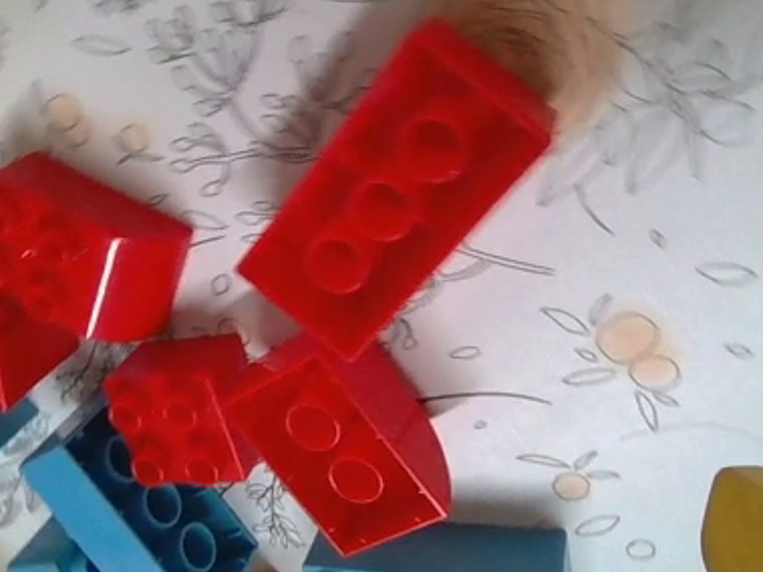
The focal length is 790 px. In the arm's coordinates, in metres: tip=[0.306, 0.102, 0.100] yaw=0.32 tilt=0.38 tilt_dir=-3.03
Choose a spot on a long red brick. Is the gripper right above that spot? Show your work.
Long red brick: at (395, 190)
Spot straight below the gripper: (448, 280)
Offset right in the picture ≈ -0.011 m
Offset up in the picture ≈ 0.016 m
Picture right, in the arm's axes = (cos(yaw), sin(yaw)) = (cos(0.32), sin(0.32)) = (0.949, 0.315)
Picture up, in the arm's axes = (-sin(yaw), cos(yaw)) = (-0.315, 0.949)
Move = offset right · picture right + offset up · picture up = -0.011 · (0.949, 0.315) + 0.016 · (-0.315, 0.949) = (-0.015, 0.012) m
Goal = tip + move = (0.306, 0.102) + (-0.015, 0.012) = (0.291, 0.114) m
Distance to move = √((-0.015)² + 0.012²) = 0.019 m
Lined up (within 0.02 m)? 0.019 < 0.02, so yes
